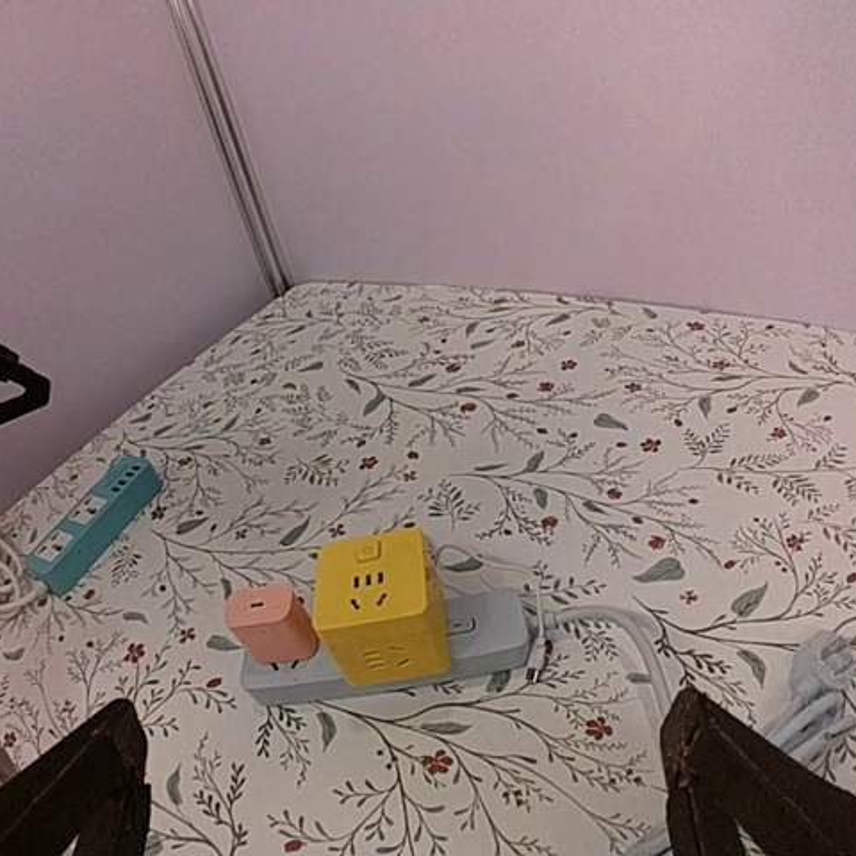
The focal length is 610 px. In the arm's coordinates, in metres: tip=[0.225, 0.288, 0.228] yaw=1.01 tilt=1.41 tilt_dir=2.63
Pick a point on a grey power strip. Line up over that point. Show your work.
Grey power strip: at (491, 637)
Going straight down, the gripper lands: below the image
Offset right in the image ≈ 0.000 m
Offset up in the image ≈ 0.152 m
Image right, in the arm's axes = (cos(yaw), sin(yaw)) = (cos(1.01), sin(1.01)) = (0.532, 0.847)
Image up, in the arm's axes = (-sin(yaw), cos(yaw)) = (-0.847, 0.532)
Move = offset right × image right + offset up × image up = 0.000 × (0.532, 0.847) + 0.152 × (-0.847, 0.532) = (-0.129, 0.081) m
Goal = tip + move = (0.225, 0.288) + (-0.129, 0.081) = (0.096, 0.369) m
Length of the move = √((-0.129)² + 0.081²) = 0.152 m
Lined up already (within 0.02 m)? 0.152 ≥ 0.02, so no
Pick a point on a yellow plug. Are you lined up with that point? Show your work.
Yellow plug: at (380, 598)
Going straight down, the gripper lands: below the image
Offset right in the image ≈ -0.046 m
Offset up in the image ≈ 0.146 m
Image right, in the arm's axes = (cos(yaw), sin(yaw)) = (cos(1.01), sin(1.01)) = (0.532, 0.847)
Image up, in the arm's axes = (-sin(yaw), cos(yaw)) = (-0.847, 0.532)
Move = offset right × image right + offset up × image up = -0.046 × (0.532, 0.847) + 0.146 × (-0.847, 0.532) = (-0.148, 0.039) m
Goal = tip + move = (0.225, 0.288) + (-0.148, 0.039) = (0.077, 0.327) m
Length of the move = √((-0.148)² + 0.039²) = 0.153 m
Lined up (within 0.02 m)? 0.153 ≥ 0.02, so no
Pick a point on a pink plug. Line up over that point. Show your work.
Pink plug: at (264, 616)
Going straight down, the gripper lands: below the image
Offset right in the image ≈ -0.117 m
Offset up in the image ≈ 0.159 m
Image right, in the arm's axes = (cos(yaw), sin(yaw)) = (cos(1.01), sin(1.01)) = (0.532, 0.847)
Image up, in the arm's axes = (-sin(yaw), cos(yaw)) = (-0.847, 0.532)
Move = offset right × image right + offset up × image up = -0.117 × (0.532, 0.847) + 0.159 × (-0.847, 0.532) = (-0.197, -0.015) m
Goal = tip + move = (0.225, 0.288) + (-0.197, -0.015) = (0.028, 0.273) m
Length of the move = √((-0.197)² + (-0.015)²) = 0.198 m
Lined up already (within 0.02 m)? 0.198 ≥ 0.02, so no
